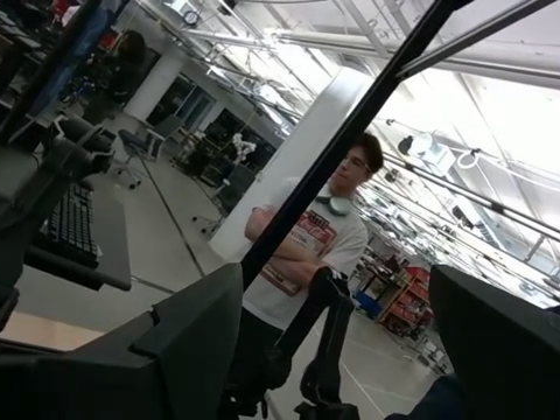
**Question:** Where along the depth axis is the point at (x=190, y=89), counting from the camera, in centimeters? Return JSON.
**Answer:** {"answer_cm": 534.5}

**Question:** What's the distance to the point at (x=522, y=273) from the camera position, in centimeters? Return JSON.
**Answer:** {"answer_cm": 470.4}

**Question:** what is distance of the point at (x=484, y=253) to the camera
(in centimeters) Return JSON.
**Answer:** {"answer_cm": 488.0}

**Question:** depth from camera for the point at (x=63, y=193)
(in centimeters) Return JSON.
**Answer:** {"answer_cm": 48.2}

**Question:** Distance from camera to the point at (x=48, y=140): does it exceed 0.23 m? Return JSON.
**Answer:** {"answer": true}

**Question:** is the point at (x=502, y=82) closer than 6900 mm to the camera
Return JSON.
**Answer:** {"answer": true}

